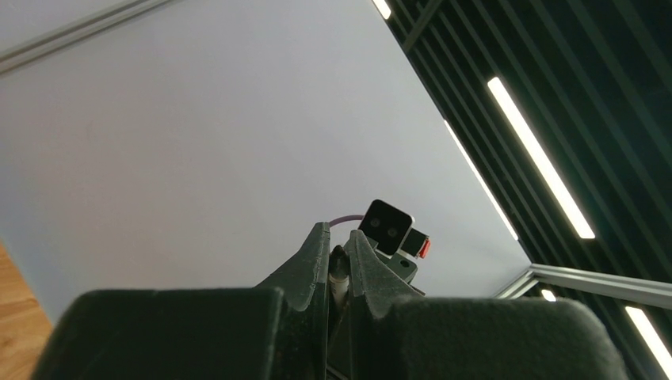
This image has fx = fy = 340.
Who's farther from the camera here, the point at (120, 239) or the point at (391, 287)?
the point at (120, 239)
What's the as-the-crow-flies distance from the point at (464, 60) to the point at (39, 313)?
approx. 2.476 m
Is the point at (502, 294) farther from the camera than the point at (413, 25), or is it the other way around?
the point at (413, 25)
